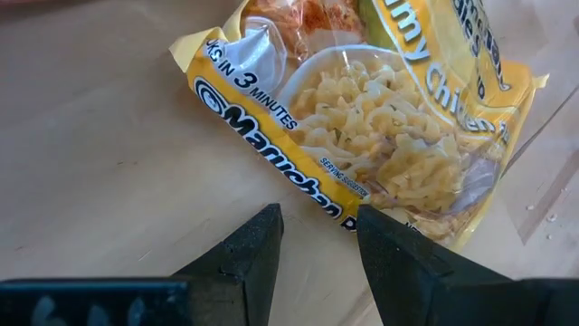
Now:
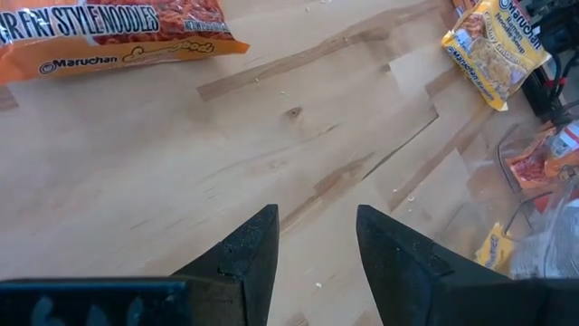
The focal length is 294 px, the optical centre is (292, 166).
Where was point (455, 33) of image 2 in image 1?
out of view
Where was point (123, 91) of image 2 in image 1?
[17, 61]
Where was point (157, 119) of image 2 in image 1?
[111, 122]
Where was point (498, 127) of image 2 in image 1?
out of view
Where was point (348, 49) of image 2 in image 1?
out of view
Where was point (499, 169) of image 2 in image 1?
out of view
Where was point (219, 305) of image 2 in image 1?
on the gripper
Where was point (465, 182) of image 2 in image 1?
out of view
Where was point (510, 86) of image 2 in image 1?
out of view
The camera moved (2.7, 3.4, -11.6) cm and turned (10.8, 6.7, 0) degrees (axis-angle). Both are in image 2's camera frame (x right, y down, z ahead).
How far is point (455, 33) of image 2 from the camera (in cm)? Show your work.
In image 1: out of view, so can't triangulate
Estimated depth: about 39.1 cm
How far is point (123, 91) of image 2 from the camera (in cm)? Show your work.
In image 1: (17, 61)
Lens distortion: small
Without the rotation = (17, 61) rotated by (-10.8, -6.7, 0) degrees = (-38, 111)
Parallax in x = -38 - 123 = -161 px
Pixels from centre = -38 - 292 = -330 px
Depth = (focal length * move right - pixels from centre * move ahead) / parallax = (294 * 2.7 - (-330) * (-11.6)) / (-161) = (793.8 - 3828) / (-161) = -3034.2 / (-161) = 18.8 cm
